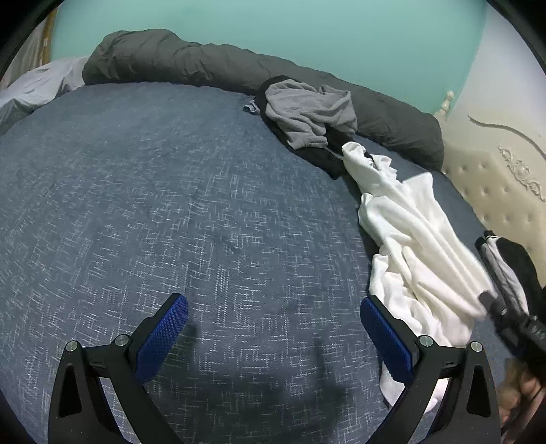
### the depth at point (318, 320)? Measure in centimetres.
about 18.3 centimetres

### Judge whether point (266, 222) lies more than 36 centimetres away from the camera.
nope

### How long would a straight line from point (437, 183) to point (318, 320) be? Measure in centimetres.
about 102.4 centimetres

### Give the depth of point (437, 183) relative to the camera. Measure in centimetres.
about 78.4 centimetres

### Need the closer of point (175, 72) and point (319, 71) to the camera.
point (175, 72)

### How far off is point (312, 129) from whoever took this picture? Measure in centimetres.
about 46.2 centimetres

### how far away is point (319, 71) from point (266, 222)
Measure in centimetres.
about 91.5 centimetres

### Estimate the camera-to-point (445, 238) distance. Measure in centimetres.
about 20.9 centimetres

